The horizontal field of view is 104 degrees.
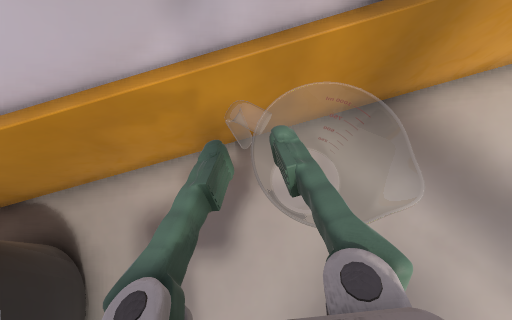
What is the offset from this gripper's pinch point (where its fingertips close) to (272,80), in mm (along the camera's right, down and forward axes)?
(20, -74, 64)

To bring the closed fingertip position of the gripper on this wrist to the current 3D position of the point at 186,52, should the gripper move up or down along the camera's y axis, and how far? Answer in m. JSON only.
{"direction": "up", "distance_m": 0.083}

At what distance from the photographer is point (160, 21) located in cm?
13.5

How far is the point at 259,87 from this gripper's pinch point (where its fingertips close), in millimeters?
98

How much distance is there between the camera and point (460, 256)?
248 millimetres

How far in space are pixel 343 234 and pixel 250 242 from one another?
23.7cm

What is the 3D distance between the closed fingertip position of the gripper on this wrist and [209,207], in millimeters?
46

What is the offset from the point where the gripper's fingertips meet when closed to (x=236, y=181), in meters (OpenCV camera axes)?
(-0.026, 0.038, 0.169)

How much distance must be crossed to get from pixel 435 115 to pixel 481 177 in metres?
0.101

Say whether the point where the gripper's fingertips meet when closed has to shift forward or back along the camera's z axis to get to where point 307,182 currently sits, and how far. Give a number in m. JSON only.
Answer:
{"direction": "back", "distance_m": 0.048}

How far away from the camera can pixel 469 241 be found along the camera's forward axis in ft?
0.823

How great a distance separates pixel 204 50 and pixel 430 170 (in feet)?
1.064

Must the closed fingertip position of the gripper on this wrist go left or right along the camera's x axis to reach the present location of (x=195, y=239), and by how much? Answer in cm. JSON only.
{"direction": "left", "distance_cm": 2.5}

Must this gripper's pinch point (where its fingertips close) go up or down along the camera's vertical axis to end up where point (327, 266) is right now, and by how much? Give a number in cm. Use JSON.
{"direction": "down", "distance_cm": 3.4}

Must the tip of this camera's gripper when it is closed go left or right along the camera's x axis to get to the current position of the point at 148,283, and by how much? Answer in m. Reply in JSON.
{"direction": "left", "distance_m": 0.030}

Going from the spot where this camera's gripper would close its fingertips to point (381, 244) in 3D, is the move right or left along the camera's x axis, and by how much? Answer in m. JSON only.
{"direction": "right", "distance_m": 0.040}

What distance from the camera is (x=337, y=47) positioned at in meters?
0.179

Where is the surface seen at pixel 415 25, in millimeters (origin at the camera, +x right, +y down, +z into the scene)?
(142, -119, 177)

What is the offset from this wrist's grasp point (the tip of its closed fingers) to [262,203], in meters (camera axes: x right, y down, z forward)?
(0.013, 0.069, 0.156)

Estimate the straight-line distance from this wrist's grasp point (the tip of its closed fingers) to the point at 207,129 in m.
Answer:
0.143
